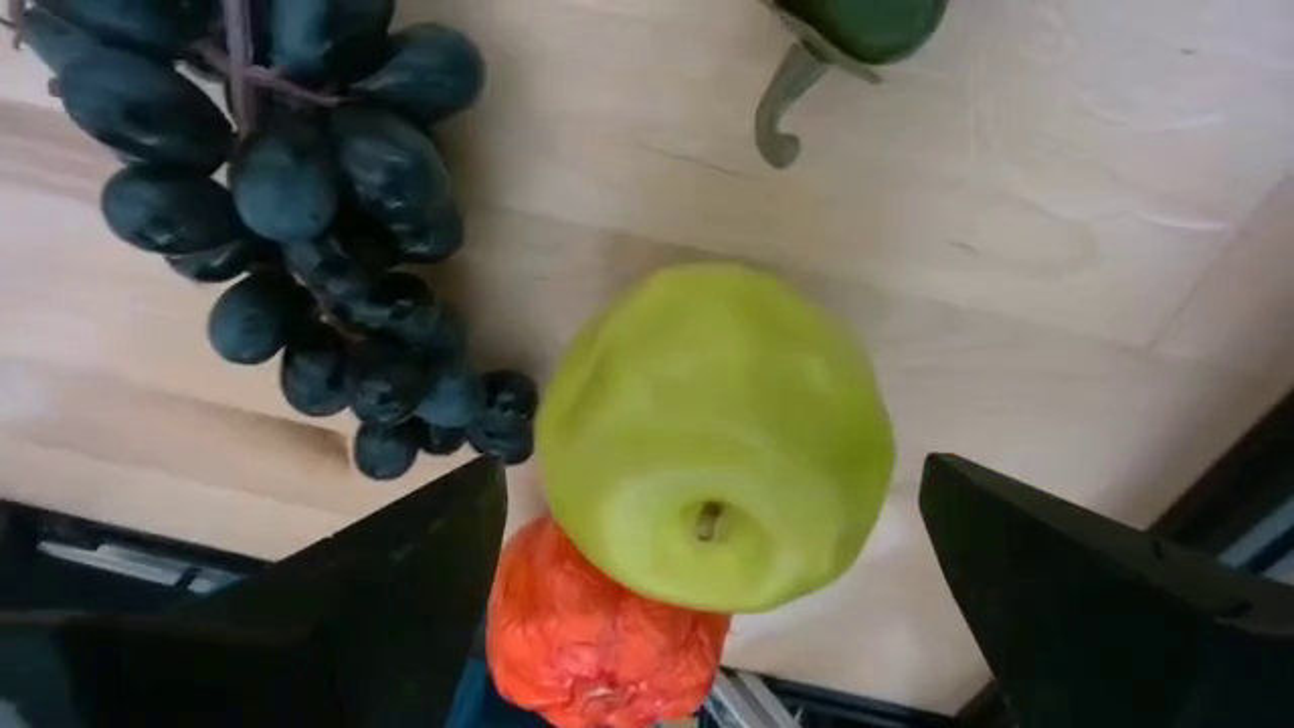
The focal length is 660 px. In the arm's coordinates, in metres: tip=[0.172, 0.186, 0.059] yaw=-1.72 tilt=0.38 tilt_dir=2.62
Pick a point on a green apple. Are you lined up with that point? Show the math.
Green apple: pixel (712, 433)
Spot straight below the gripper: (715, 452)
Error right in the image ≈ 0.000 m
Error up in the image ≈ 0.003 m
Image right, in the arm's axes = (cos(yaw), sin(yaw)) = (cos(-1.72), sin(-1.72)) = (-0.149, -0.989)
Image up, in the arm's axes = (-sin(yaw), cos(yaw)) = (0.989, -0.149)
Move = error right * image right + error up * image up = 0.000 * (-0.149, -0.989) + 0.003 * (0.989, -0.149) = (0.003, 0.000) m
Goal = tip + move = (0.172, 0.186) + (0.003, 0.000) = (0.175, 0.186) m
Distance to move = sqrt(0.003^2 + 0.000^2) = 0.003 m
Lined up (within 0.02 m)? 0.003 < 0.02, so yes
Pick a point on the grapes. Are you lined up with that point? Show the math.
Grapes: pixel (306, 185)
Spot straight below the gripper: (715, 452)
Error right in the image ≈ -0.074 m
Error up in the image ≈ 0.036 m
Image right, in the arm's axes = (cos(yaw), sin(yaw)) = (cos(-1.72), sin(-1.72)) = (-0.149, -0.989)
Image up, in the arm's axes = (-sin(yaw), cos(yaw)) = (0.989, -0.149)
Move = error right * image right + error up * image up = -0.074 * (-0.149, -0.989) + 0.036 * (0.989, -0.149) = (0.047, 0.068) m
Goal = tip + move = (0.172, 0.186) + (0.047, 0.068) = (0.219, 0.254) m
Distance to move = sqrt(0.047^2 + 0.068^2) = 0.083 m
Lined up (within 0.02 m)? 0.083 >= 0.02, so no
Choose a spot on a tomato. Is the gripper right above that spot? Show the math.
Tomato: pixel (609, 638)
Spot straight below the gripper: (715, 452)
Error right in the image ≈ -0.024 m
Error up in the image ≈ -0.089 m
Image right, in the arm's axes = (cos(yaw), sin(yaw)) = (cos(-1.72), sin(-1.72)) = (-0.149, -0.989)
Image up, in the arm's axes = (-sin(yaw), cos(yaw)) = (0.989, -0.149)
Move = error right * image right + error up * image up = -0.024 * (-0.149, -0.989) + (-0.089) * (0.989, -0.149) = (-0.084, 0.037) m
Goal = tip + move = (0.172, 0.186) + (-0.084, 0.037) = (0.088, 0.223) m
Distance to move = sqrt((-0.084)^2 + 0.037^2) = 0.092 m
Lined up (within 0.02 m)? 0.092 >= 0.02, so no
